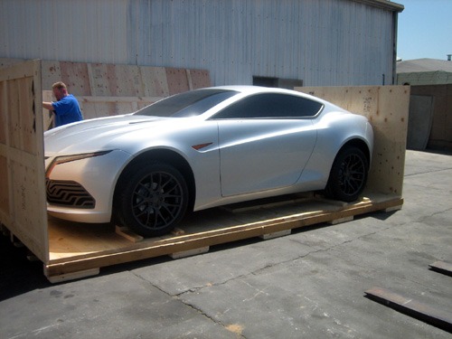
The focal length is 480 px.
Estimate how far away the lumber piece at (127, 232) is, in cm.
441.8
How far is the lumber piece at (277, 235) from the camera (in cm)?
512.9
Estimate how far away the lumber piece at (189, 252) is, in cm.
444.5
